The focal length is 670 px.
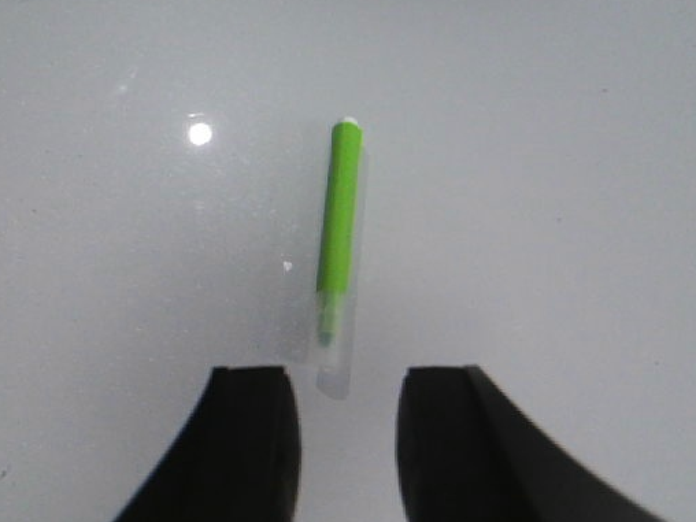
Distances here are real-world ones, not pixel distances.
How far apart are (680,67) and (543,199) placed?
4.51 inches

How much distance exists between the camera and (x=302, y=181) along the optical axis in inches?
14.18

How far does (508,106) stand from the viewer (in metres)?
0.373

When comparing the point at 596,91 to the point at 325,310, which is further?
the point at 596,91

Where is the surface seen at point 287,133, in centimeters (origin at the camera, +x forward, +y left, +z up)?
(36.9, 3.4, 7.0)

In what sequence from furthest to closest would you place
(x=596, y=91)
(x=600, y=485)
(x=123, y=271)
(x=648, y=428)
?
(x=596, y=91), (x=123, y=271), (x=648, y=428), (x=600, y=485)

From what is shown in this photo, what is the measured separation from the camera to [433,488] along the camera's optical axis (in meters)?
0.086

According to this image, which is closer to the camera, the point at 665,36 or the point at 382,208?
the point at 382,208

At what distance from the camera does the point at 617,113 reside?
37.1 centimetres

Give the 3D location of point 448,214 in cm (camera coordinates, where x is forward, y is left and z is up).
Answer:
(35.3, -5.3, 2.4)

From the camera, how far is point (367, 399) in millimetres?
323

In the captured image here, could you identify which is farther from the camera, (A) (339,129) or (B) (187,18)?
(B) (187,18)

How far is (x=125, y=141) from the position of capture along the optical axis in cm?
36.8

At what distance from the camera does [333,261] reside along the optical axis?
334 millimetres

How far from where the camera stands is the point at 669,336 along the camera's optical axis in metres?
0.332

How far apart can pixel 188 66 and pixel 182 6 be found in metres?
0.043

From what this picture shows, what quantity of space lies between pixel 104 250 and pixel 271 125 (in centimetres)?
11.1

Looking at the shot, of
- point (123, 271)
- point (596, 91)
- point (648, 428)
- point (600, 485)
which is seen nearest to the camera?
point (600, 485)

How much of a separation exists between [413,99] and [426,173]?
0.046m

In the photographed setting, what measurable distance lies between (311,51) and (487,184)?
0.418 feet

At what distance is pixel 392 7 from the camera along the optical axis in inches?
15.59

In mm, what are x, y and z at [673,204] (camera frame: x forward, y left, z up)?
(353, -167, 29)

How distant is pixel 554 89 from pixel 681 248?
0.108 m
